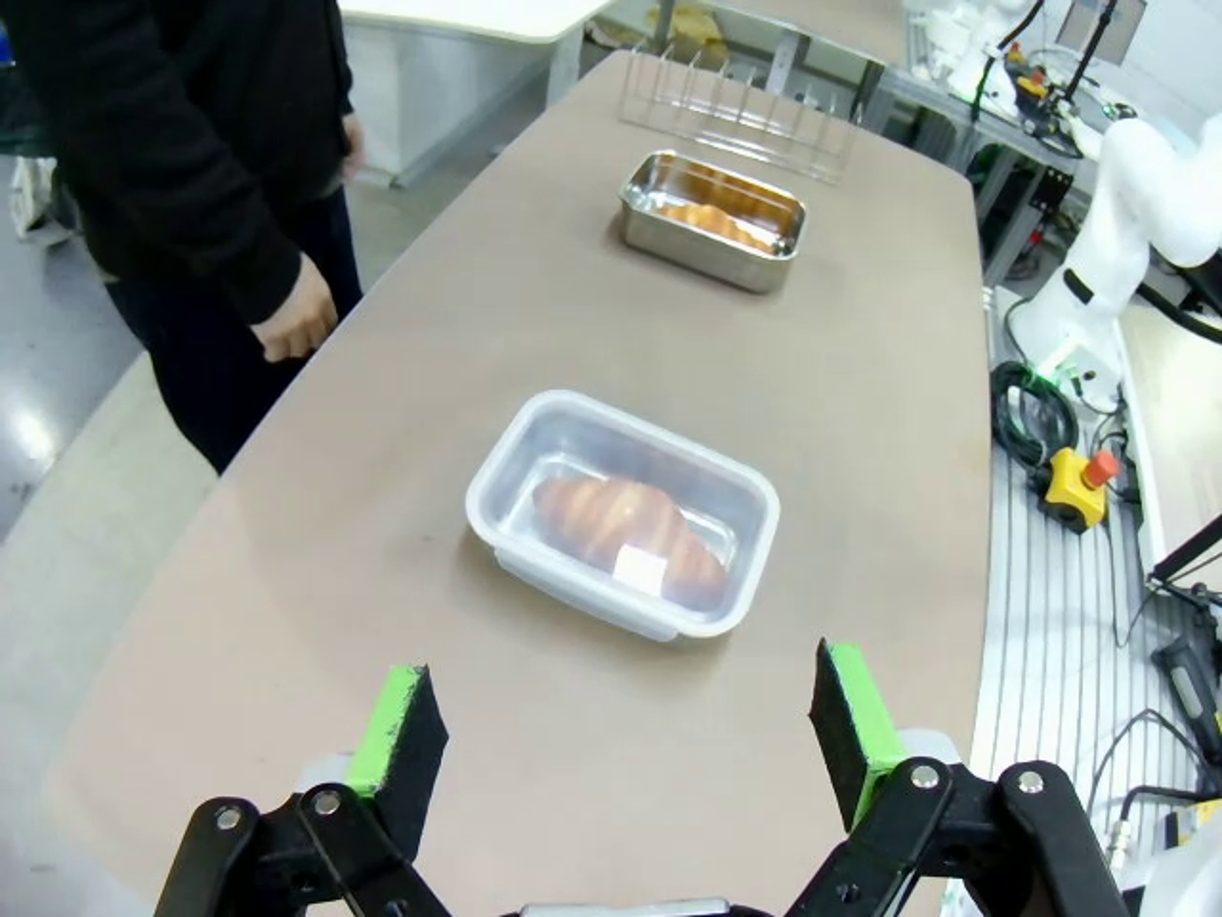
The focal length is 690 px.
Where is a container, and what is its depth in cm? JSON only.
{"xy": [592, 501], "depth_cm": 47.6}
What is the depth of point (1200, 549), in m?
0.583
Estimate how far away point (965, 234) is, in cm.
82.6
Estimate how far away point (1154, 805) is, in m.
0.533
